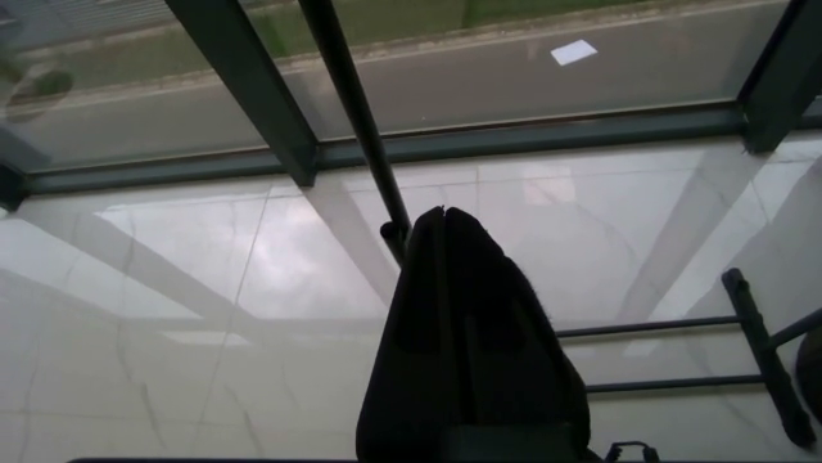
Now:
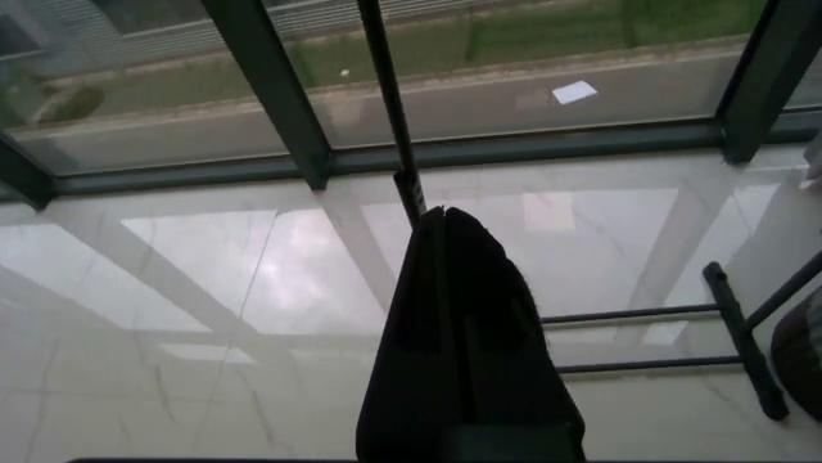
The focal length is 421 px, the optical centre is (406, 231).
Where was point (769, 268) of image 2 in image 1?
[795, 273]
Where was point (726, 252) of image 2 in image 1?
[746, 255]
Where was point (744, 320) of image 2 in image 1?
[768, 336]
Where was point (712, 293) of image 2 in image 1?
[732, 304]
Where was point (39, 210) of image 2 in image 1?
[11, 210]
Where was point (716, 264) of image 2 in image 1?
[736, 270]
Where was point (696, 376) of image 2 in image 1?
[714, 395]
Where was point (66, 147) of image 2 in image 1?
[29, 143]
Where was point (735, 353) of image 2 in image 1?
[756, 371]
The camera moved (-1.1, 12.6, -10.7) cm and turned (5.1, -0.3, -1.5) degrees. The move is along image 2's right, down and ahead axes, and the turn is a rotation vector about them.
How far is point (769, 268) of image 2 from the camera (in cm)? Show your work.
In image 1: (795, 273)
Lens distortion: small
Corrected for the turn = (795, 273) rotated by (-5.1, 0.3, 1.5) degrees = (803, 322)
Parallax in y = 322 − 268 = 54 px
Pixels from centre = 322 − 231 = 91 px
Depth = (focal length × move down − pixels from centre × move ahead) / parallax = (421 × 12.6 − 91 × (-10.7)) / 54 = (5304.6 − (-973.7)) / 54 = 6278.3 / 54 = 116.3 cm
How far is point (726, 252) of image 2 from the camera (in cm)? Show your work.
In image 1: (746, 255)
Lens distortion: small
Corrected for the turn = (746, 255) rotated by (-5.1, 0.3, 1.5) degrees = (752, 302)
Parallax in y = 302 − 252 = 50 px
Pixels from centre = 302 − 231 = 71 px
Depth = (focal length × move down − pixels from centre × move ahead) / parallax = (421 × 12.6 − 71 × (-10.7)) / 50 = (5304.6 − (-759.7)) / 50 = 6064.3 / 50 = 121.3 cm
